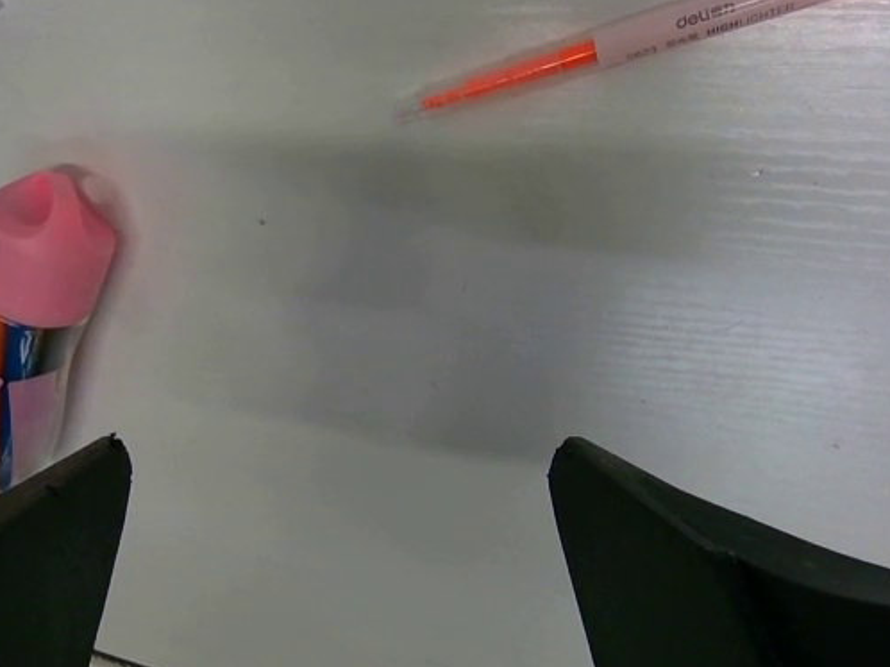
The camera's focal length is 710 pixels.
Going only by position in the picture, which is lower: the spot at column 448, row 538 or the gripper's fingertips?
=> the spot at column 448, row 538
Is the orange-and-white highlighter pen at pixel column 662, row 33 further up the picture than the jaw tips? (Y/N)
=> Y
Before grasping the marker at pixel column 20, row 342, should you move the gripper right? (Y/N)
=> N
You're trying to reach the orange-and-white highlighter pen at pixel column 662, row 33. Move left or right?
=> right
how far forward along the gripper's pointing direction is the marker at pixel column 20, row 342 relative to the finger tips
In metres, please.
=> approx. 0.073 m
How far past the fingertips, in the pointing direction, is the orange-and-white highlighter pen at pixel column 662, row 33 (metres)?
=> approx. 0.080 m
